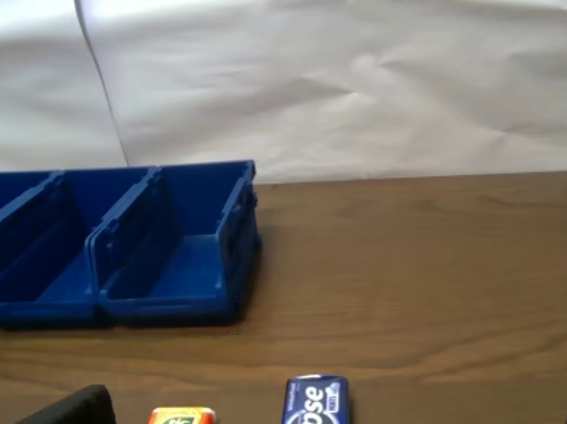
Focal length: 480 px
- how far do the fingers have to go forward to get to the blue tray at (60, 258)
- 12.4 inches.
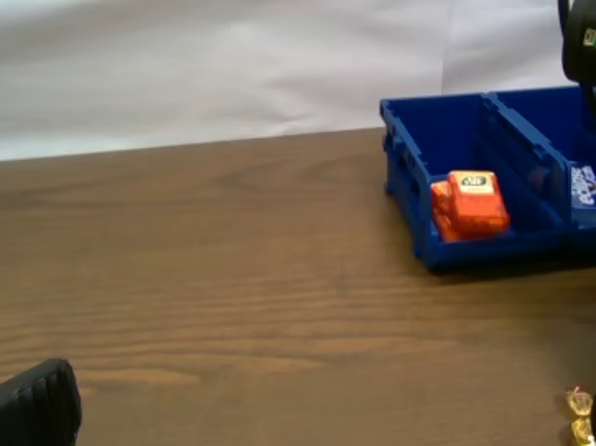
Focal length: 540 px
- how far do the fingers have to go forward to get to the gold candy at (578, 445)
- 4.7 inches.
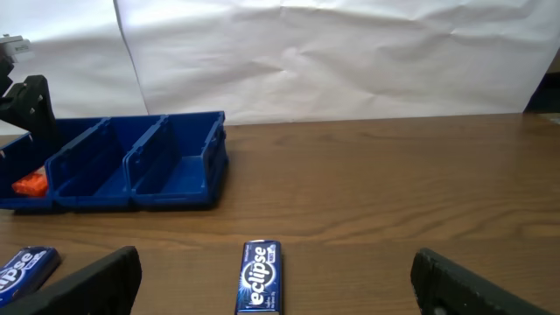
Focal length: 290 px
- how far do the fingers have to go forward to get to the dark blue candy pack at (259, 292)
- 3.4 inches.
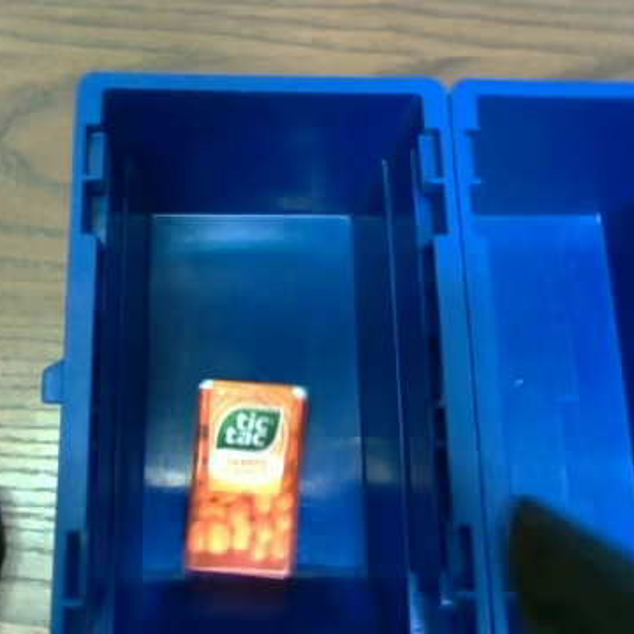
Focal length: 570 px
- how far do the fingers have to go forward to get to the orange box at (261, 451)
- 2.7 inches.
